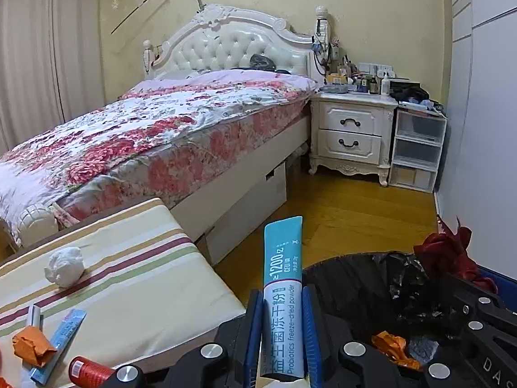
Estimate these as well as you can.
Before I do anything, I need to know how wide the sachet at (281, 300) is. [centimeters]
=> 1.6 cm.
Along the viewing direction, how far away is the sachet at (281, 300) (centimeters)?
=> 11.2 cm.
